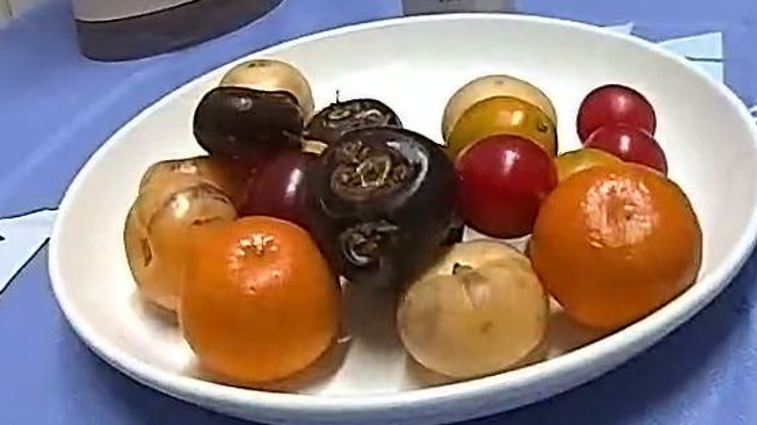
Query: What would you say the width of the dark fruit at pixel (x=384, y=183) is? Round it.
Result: 4 cm
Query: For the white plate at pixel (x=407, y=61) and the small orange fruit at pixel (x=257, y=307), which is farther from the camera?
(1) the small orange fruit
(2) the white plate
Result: (2) the white plate
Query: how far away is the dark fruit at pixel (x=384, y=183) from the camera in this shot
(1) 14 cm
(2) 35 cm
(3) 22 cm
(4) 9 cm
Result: (3) 22 cm
